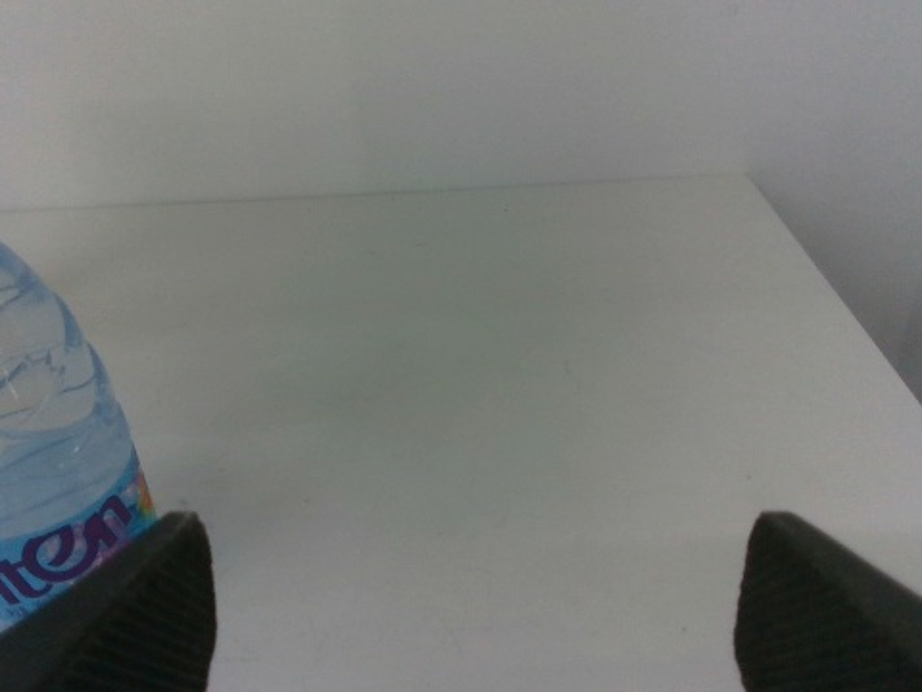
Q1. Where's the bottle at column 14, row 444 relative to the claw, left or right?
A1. Left.

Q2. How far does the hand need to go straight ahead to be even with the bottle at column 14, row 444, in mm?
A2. Approximately 124 millimeters.

